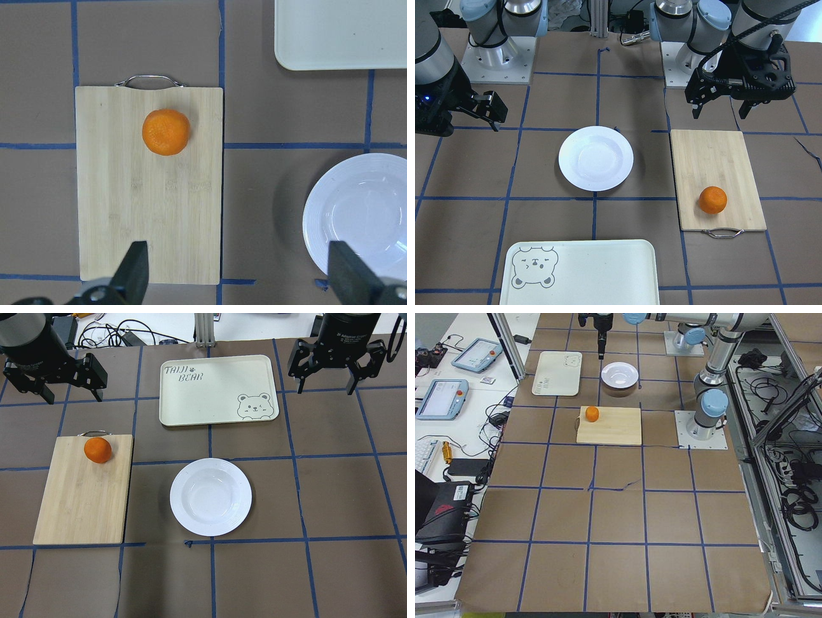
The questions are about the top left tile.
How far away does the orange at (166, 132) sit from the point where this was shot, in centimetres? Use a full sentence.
Seen from the camera, the orange at (166, 132) lies at a depth of 41.3 centimetres.
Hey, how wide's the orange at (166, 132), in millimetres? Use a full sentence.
A gripper closing on the orange at (166, 132) needs an opening of about 69 millimetres.
